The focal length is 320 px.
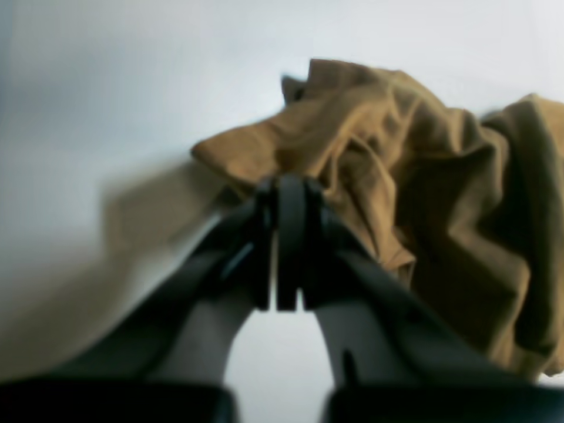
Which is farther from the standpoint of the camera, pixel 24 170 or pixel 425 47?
pixel 425 47

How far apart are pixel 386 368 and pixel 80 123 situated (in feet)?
0.549

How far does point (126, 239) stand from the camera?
0.162m

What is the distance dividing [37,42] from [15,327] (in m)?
0.132

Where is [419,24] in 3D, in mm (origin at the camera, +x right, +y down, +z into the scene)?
(109, -148, 253)

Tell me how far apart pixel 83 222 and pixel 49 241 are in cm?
1.6

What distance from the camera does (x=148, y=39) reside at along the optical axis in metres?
0.168

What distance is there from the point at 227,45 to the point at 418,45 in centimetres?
15.7

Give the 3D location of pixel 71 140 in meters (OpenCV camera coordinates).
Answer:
(-0.101, -0.034, 0.153)

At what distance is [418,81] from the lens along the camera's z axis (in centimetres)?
24.9

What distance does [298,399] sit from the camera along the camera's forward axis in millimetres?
202

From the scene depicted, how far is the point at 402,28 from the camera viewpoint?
0.802ft

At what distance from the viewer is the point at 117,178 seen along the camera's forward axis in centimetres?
16.1

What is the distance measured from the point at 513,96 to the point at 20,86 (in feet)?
1.237

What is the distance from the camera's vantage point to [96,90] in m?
0.158

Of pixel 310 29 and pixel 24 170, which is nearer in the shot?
pixel 24 170

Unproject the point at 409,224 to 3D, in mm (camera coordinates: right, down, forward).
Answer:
(90, 9, 225)

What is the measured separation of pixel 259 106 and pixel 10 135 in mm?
123

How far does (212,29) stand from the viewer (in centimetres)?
18.3

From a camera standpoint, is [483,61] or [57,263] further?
[483,61]

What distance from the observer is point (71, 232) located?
15.2 cm
